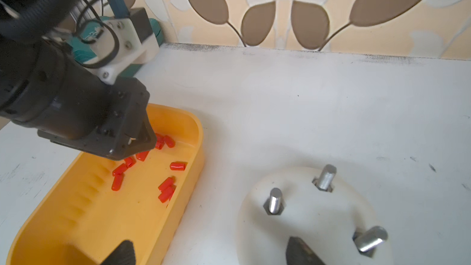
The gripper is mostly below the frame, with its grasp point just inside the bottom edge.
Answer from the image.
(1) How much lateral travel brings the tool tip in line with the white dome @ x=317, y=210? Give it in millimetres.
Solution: Approximately 73 millimetres right.
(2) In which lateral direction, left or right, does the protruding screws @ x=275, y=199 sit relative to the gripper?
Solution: Right, that's it.
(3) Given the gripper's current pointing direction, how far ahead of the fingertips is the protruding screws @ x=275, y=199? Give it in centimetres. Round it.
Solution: 4 centimetres more.
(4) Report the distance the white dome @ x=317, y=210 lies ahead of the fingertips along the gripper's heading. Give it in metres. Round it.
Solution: 0.04 metres or so.
